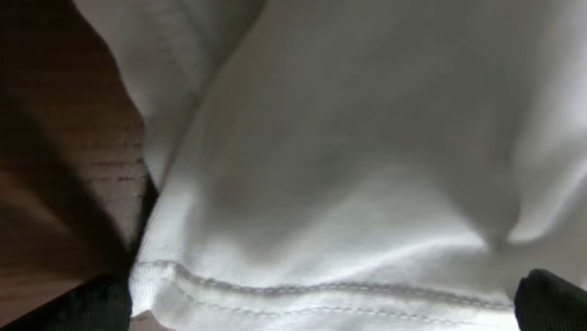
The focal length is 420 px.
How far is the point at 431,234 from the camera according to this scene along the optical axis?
99 mm

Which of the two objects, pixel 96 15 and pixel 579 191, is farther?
pixel 579 191

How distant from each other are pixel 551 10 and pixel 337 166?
0.058 meters

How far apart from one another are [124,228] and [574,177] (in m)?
0.113

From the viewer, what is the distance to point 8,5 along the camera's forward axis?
0.076 meters

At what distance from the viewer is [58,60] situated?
0.082 metres

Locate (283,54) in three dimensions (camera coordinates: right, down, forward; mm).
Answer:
(-2, -22, 80)

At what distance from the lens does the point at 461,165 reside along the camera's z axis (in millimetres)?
96

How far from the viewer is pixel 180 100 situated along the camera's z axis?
0.085 m

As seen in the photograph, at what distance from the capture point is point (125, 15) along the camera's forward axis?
0.077 meters

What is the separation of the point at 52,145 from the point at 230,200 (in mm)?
38

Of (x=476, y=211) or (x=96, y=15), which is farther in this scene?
(x=476, y=211)

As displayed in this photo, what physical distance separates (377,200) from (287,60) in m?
0.037

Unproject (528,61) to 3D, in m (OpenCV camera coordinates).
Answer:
(0.054, -0.024, 0.089)

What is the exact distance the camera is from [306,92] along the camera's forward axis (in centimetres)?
8.3

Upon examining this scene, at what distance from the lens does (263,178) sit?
0.088m

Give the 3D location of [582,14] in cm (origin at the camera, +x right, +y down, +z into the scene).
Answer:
(6.4, -3.3, 8.5)

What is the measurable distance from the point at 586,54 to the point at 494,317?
69 millimetres

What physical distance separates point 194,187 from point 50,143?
0.030 metres

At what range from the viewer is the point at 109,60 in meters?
0.084

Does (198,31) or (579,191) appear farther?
(579,191)
